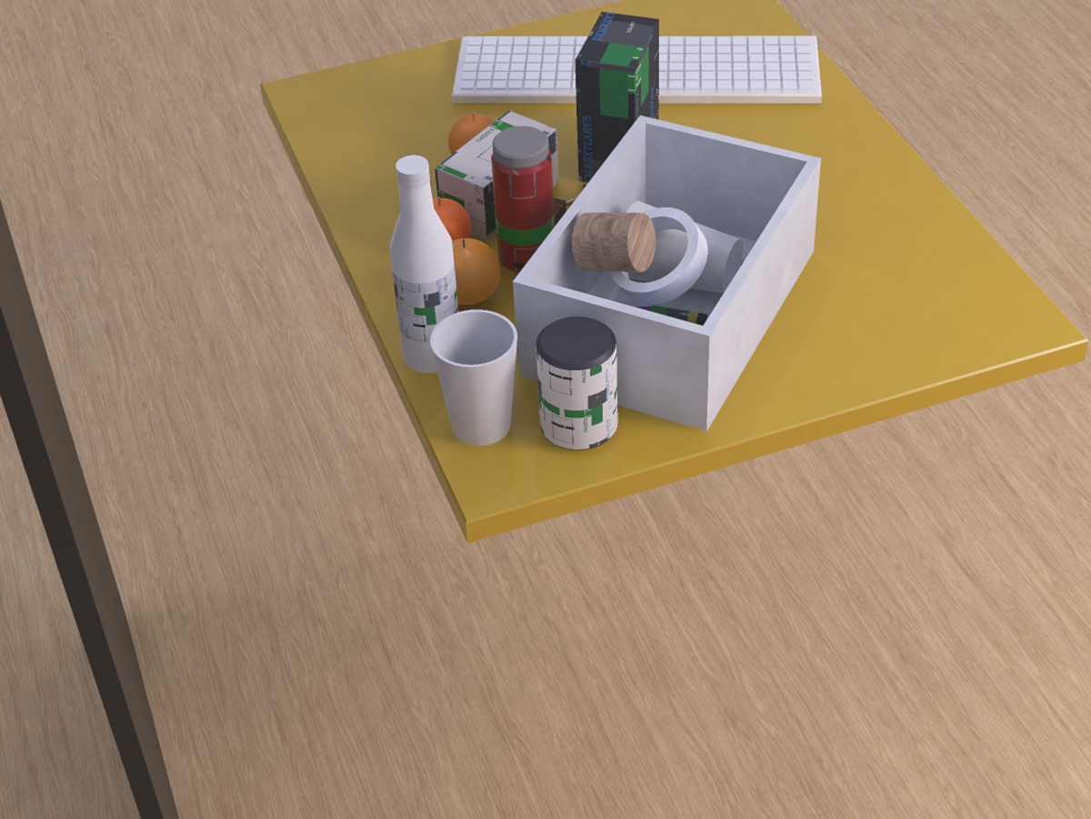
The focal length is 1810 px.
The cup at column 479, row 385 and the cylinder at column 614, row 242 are 0.2 meters apart.
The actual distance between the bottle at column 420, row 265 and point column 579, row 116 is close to 0.4 meters.
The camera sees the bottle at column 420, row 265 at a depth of 1.7 meters.
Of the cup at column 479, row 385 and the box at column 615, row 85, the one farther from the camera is the box.
